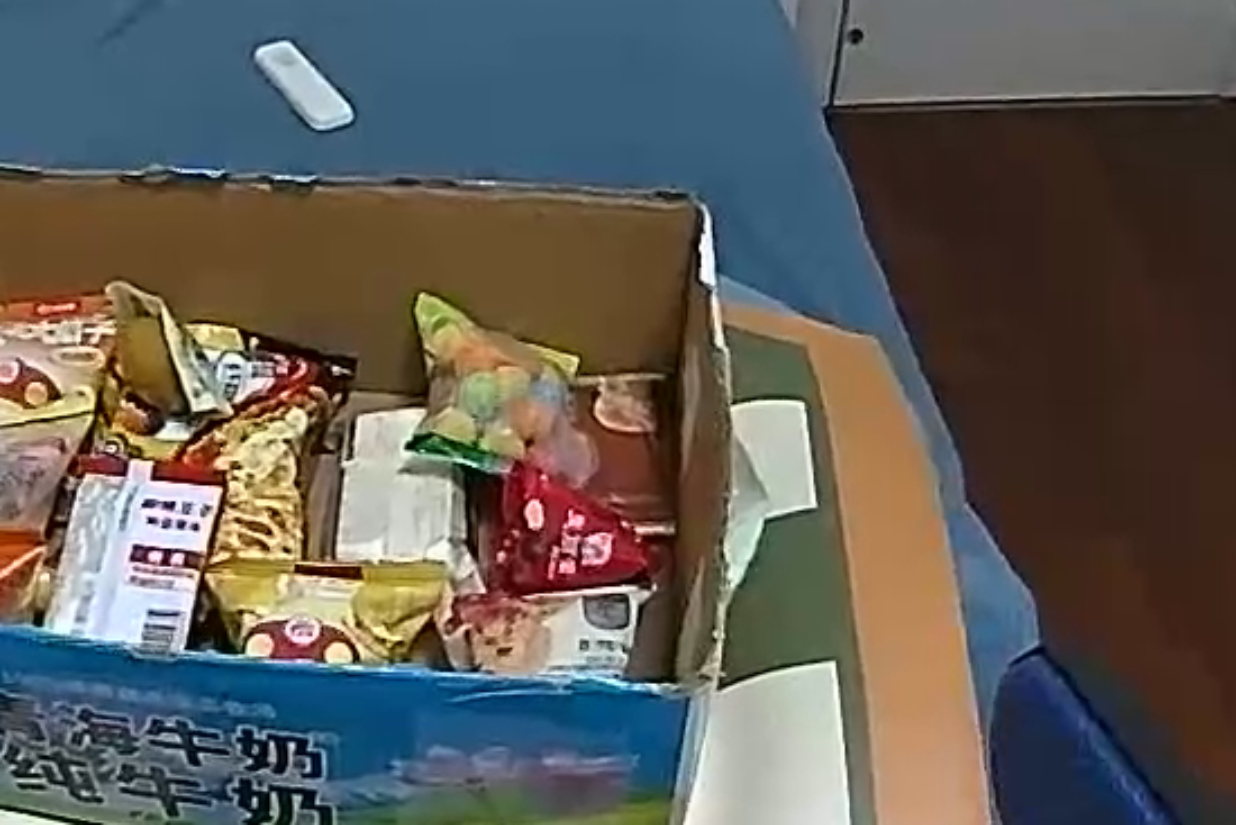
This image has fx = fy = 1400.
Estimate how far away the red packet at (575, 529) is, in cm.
52.1
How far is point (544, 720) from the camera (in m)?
0.36
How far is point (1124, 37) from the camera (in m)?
2.05
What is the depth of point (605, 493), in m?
0.53
